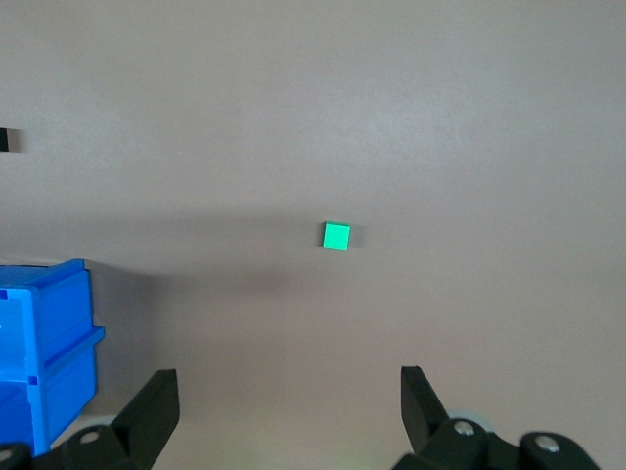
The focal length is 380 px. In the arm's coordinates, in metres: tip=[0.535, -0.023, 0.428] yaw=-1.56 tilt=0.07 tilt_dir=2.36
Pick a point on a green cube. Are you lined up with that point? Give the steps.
Green cube: at (335, 232)
Spot straight below the gripper: (320, 228)
Offset right in the image ≈ 0.024 m
Offset up in the image ≈ -0.002 m
Image right, in the arm's axes = (cos(yaw), sin(yaw)) = (cos(-1.56), sin(-1.56)) = (0.011, -1.000)
Image up, in the arm's axes = (-sin(yaw), cos(yaw)) = (1.000, 0.011)
Move = offset right * image right + offset up * image up = 0.024 * (0.011, -1.000) + (-0.002) * (1.000, 0.011) = (-0.002, -0.024) m
Target = tip + move = (0.535, -0.023) + (-0.002, -0.024) = (0.533, -0.047) m
Distance to move = sqrt((-0.002)^2 + (-0.024)^2) = 0.024 m
Lined up (within 0.02 m)? 0.024 >= 0.02, so no
